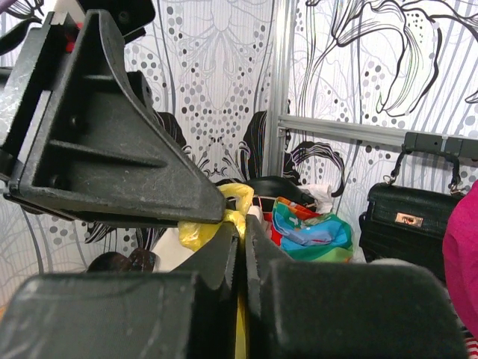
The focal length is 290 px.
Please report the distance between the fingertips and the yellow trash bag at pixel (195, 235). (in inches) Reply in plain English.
The separation between the fingertips and the yellow trash bag at pixel (195, 235) measures 1.0 in.
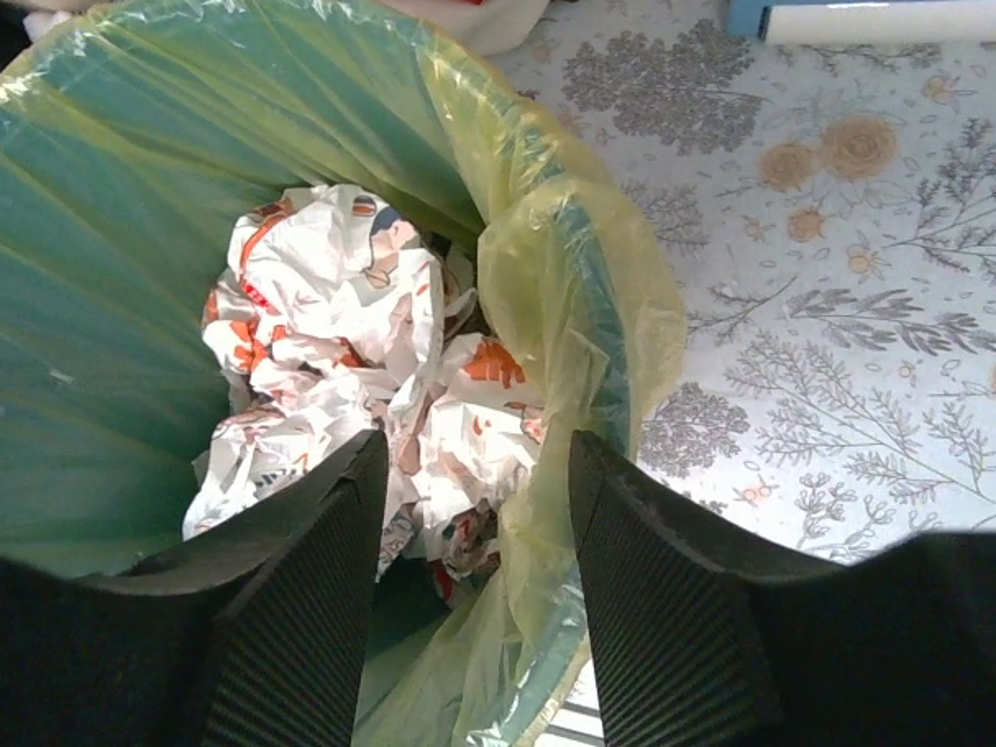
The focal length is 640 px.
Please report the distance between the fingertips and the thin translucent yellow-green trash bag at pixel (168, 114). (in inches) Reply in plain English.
The separation between the fingertips and the thin translucent yellow-green trash bag at pixel (168, 114) measures 6.8 in.
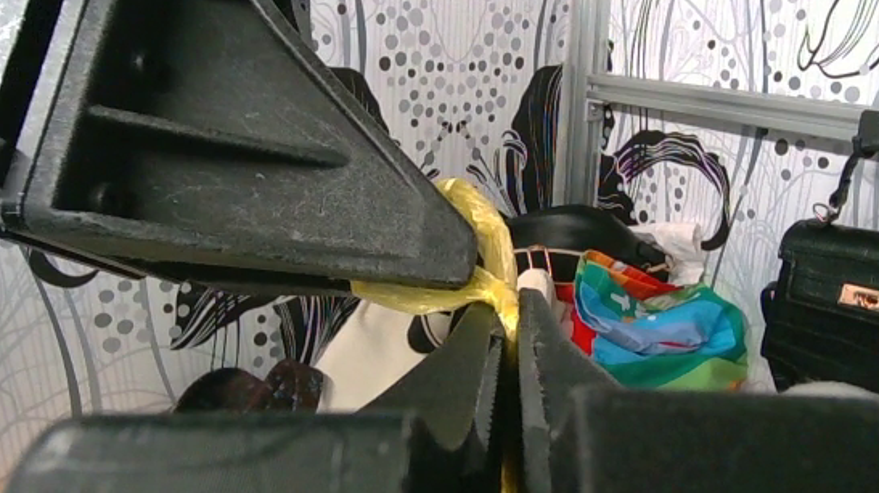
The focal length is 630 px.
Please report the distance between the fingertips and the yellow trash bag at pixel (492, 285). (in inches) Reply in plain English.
The separation between the fingertips and the yellow trash bag at pixel (492, 285) measures 0.7 in.
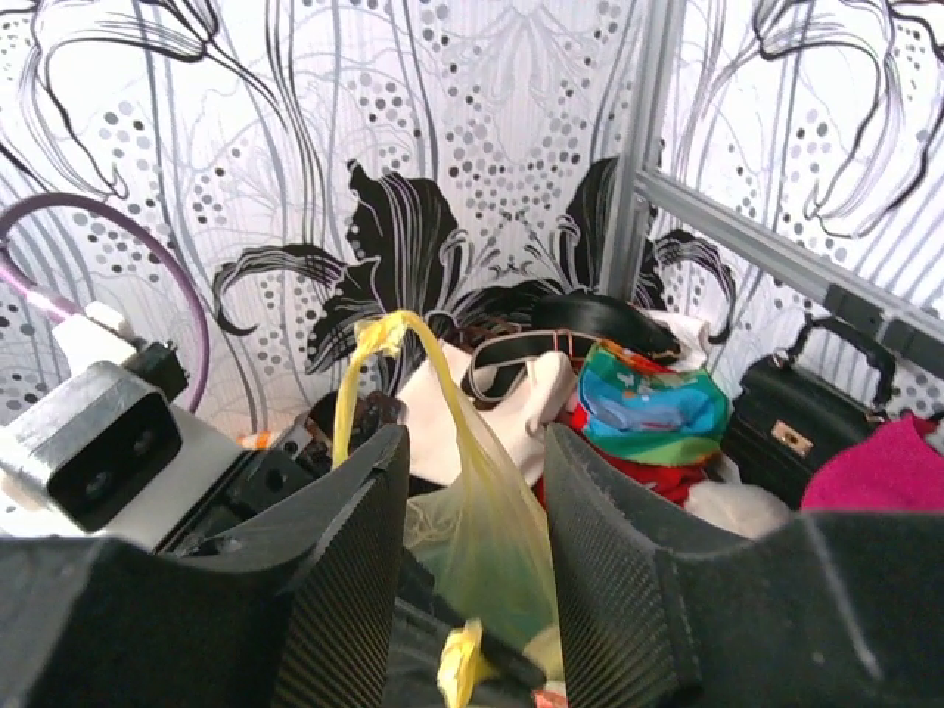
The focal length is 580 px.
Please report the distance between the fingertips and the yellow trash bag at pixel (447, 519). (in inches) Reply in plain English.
The separation between the fingertips and the yellow trash bag at pixel (447, 519) measures 10.6 in.
